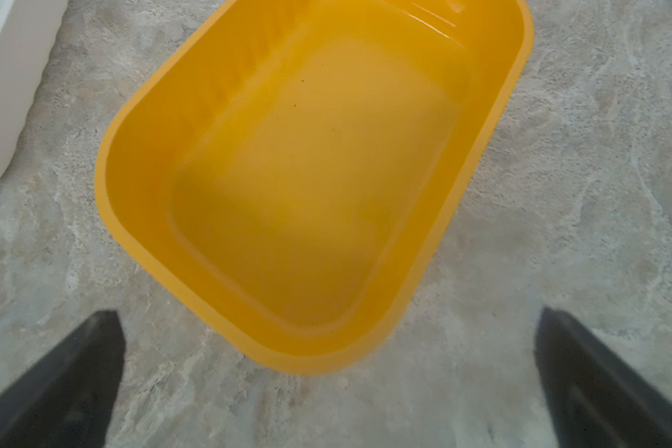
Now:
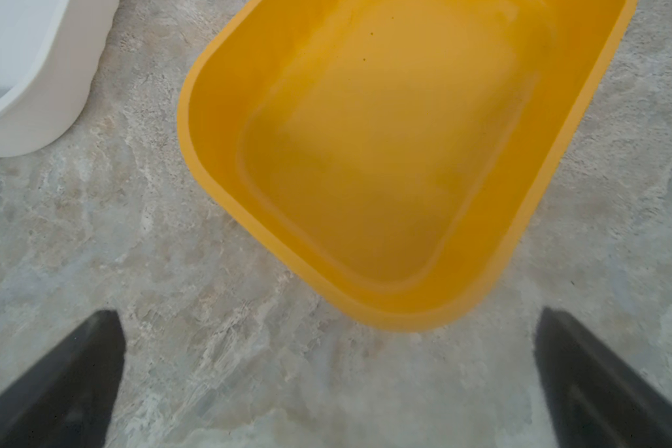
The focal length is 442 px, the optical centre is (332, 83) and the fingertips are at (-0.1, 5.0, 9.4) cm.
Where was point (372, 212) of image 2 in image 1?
[299, 255]
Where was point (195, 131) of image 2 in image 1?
[113, 184]
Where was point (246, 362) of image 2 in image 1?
[169, 421]
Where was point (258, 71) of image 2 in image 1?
[187, 120]
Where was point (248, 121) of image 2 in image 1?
[178, 169]
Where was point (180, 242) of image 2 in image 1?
[105, 299]
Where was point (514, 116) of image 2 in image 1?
[436, 153]
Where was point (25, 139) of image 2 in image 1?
out of view
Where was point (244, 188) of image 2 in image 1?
[170, 238]
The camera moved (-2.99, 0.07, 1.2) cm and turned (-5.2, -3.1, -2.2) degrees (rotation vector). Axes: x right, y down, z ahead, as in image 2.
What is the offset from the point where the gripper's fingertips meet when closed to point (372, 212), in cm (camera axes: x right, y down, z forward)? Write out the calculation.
Same point in image 1: (299, 255)
Lens distortion: small
With the camera's turn undone = (299, 255) rotated by (5.2, 3.1, 2.2) degrees = (318, 209)
Disparity in x = 318 - 372 = -54 px
Pixels from centre = 318 - 332 = -14 px
Depth = (focal length * move right - pixels from centre * move ahead) / disparity = (442 * (-2.99) - (-14) * 1.2) / (-54) = (-1321.58 - (-16.8)) / (-54) = -1304.78 / (-54) = 24.2 cm
Right of the camera: about 2.2 cm
Down from the camera: about 6.6 cm
From the fingertips = (right, down, depth) - fingertips = (2.2, 6.6, 24.2) - (-0.1, 5.0, 9.4) = (2.3, 1.6, 14.8) cm
If I closed now, would that point be between the fingertips? no
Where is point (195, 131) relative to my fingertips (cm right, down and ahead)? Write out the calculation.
Same point in image 1: (113, 184)
Lens distortion: small
With the camera's turn undone = (113, 184) rotated by (5.2, 3.1, 2.2) degrees = (142, 133)
Disparity in x = 142 - 195 = -53 px
Pixels from centre = 142 - 332 = -190 px
Depth = (focal length * move right - pixels from centre * move ahead) / disparity = (442 * (-2.99) - (-190) * 1.2) / (-53) = (-1321.58 - (-228)) / (-53) = -1093.58 / (-53) = 20.6 cm
Right of the camera: about -6.3 cm
Down from the camera: about 2.1 cm
From the fingertips = (right, down, depth) - fingertips = (-6.3, 2.1, 20.6) - (-0.1, 5.0, 9.4) = (-6.2, -2.9, 11.2) cm
If I closed now, would that point be between the fingertips? no
